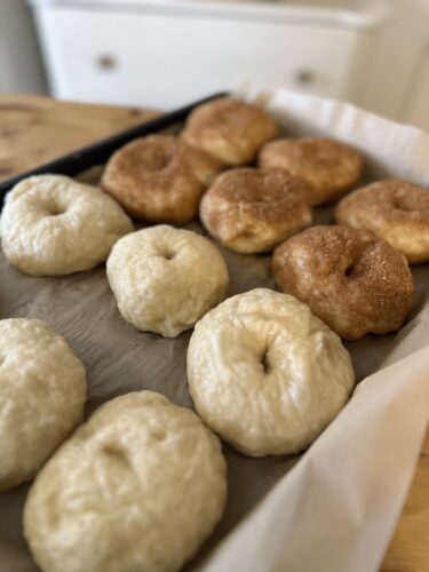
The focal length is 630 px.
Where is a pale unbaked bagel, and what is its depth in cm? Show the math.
Pixel: (267, 373)
Edges: (209, 311), (322, 429)
Size in the image = √((322 - 209)² + (429 - 311)²) = 163 px
Actual size ≈ 9.7 cm
Depth = focal length · actual size / size in the image = 630 · 9.7 / 163 = 37.5 cm
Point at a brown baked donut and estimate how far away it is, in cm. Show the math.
Pixel: (346, 279)
Edges: (277, 247), (408, 308)
Size in the image = √((408 - 277)² + (308 - 247)²) = 145 px
Actual size ≈ 10.1 cm
Depth = focal length · actual size / size in the image = 630 · 10.1 / 145 = 43.9 cm
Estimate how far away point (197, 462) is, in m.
0.34
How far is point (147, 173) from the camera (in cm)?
51.1
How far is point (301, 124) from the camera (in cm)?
59.7
